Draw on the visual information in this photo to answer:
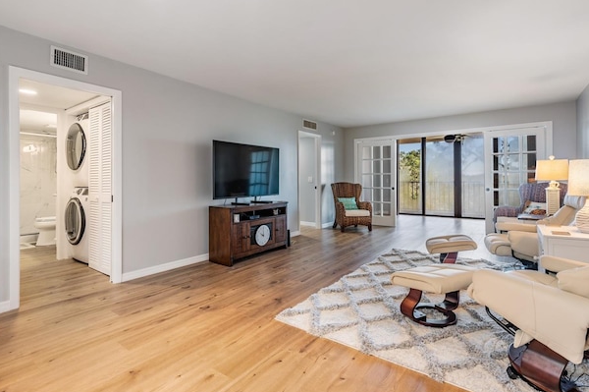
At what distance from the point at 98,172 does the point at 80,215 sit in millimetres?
816

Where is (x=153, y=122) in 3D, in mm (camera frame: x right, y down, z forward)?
(-1692, -888, 3633)

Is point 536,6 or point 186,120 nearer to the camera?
point 536,6

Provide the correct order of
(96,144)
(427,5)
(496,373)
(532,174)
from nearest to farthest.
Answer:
(496,373) < (427,5) < (96,144) < (532,174)

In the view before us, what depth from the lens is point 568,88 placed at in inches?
170

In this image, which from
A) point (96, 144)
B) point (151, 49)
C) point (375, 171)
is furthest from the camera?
point (375, 171)

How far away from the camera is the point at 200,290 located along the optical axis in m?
3.10

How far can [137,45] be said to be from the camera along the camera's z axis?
9.56ft

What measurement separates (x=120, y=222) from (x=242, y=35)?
2349 millimetres

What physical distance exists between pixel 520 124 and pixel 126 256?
6.72 m

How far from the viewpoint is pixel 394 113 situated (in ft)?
19.5

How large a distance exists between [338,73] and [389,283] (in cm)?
253

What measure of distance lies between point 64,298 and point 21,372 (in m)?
1.30

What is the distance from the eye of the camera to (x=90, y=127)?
3.86 metres

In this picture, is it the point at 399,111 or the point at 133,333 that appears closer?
the point at 133,333

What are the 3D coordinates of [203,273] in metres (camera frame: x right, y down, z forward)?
(-1.09, 0.93, 3.66)

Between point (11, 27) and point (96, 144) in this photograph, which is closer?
point (11, 27)

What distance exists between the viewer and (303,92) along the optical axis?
177 inches

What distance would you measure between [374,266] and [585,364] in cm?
212

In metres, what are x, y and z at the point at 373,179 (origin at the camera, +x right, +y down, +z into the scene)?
(1.97, -0.42, 7.42)

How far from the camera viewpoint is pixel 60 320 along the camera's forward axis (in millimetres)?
2457

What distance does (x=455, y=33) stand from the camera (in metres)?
2.67

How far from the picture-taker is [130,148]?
3419 mm
